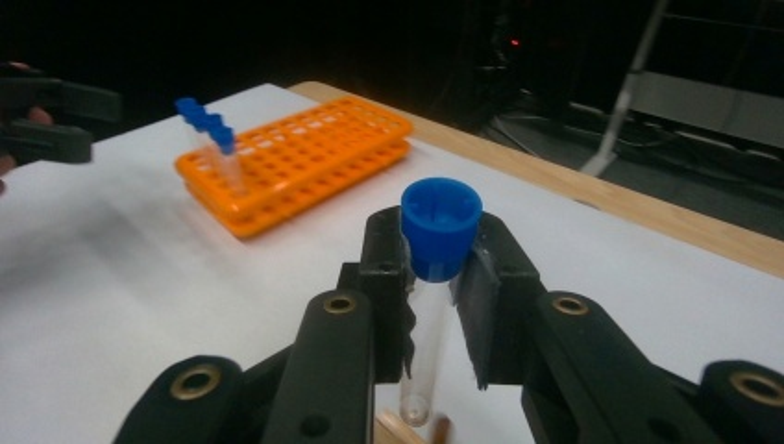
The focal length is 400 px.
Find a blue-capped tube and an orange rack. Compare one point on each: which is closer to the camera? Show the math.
Blue-capped tube: at (439, 202), depth: about 9.3 cm
Orange rack: at (311, 152), depth: about 42.2 cm
Compare the depths: 9.3 < 42.2
Closer: blue-capped tube
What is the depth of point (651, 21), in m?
1.342
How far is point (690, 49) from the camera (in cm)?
153.2
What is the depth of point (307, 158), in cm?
41.3
